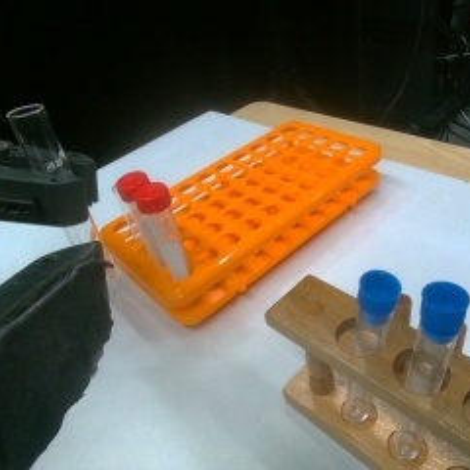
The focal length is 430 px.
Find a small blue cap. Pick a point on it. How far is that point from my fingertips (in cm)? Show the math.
Where the fingertips would meet: at (305, 259), depth ≈ 11.2 cm
Small blue cap: at (447, 298), depth ≈ 15.1 cm
Ahead = object depth - fingertip depth = 15.1 - 11.2 = 3.9 cm
Right of the fingertips ≈ 5.4 cm
Down from the fingertips ≈ 1.6 cm
Distance = sqrt(ahead^2 + right^2 + down^2) = sqrt(3.9^2 + 5.4^2 + 1.6^2) = 6.9 cm
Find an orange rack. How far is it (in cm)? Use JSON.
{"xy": [259, 200], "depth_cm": 36.1}
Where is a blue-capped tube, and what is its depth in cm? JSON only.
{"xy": [380, 288], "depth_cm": 16.5}
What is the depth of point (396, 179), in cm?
43.3
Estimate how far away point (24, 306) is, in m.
0.06
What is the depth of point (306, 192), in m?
0.35
